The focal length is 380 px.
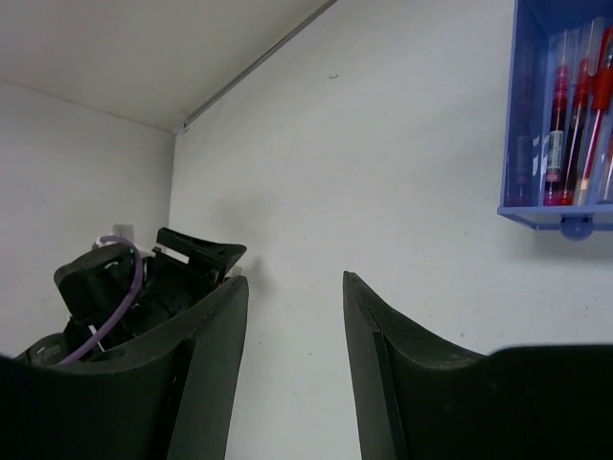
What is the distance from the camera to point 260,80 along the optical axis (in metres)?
0.656

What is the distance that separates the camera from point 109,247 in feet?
1.239

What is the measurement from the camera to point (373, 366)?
0.282ft

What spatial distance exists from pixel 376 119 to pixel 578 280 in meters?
0.266

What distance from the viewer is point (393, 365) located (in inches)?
2.63

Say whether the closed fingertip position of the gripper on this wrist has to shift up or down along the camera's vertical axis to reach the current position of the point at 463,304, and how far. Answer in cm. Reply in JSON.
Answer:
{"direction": "down", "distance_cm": 4.4}

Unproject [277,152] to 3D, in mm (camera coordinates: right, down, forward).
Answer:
(-48, -122, 580)

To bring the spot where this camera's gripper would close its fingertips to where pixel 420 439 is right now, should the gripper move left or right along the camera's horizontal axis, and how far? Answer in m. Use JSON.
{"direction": "right", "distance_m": 0.023}

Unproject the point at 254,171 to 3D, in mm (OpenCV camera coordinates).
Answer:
(-89, -101, 621)

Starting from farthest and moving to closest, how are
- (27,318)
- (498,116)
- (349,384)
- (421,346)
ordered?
(27,318)
(349,384)
(498,116)
(421,346)

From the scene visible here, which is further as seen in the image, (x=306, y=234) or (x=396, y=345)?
(x=306, y=234)

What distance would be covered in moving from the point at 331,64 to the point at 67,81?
0.565m

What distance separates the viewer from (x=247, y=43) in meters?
0.651

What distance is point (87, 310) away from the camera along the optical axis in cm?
35.9

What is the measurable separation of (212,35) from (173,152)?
388 millimetres

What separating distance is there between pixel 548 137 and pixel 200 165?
2.076 ft

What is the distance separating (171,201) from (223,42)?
0.368 m

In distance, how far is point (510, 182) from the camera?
0.852ft

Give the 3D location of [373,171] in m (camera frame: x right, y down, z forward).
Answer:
(0.074, -0.071, 0.435)

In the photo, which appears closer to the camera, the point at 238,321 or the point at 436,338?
the point at 436,338

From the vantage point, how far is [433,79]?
0.394 metres

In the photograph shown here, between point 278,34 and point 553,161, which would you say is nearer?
point 553,161

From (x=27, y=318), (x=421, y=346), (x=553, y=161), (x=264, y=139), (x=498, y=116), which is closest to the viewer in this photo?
(x=421, y=346)

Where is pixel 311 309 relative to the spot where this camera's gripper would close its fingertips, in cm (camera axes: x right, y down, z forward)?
(0.9, 7.6, 32.4)

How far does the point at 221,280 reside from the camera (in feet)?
1.535

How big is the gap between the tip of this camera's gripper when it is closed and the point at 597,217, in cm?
20.0

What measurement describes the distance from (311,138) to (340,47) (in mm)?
128
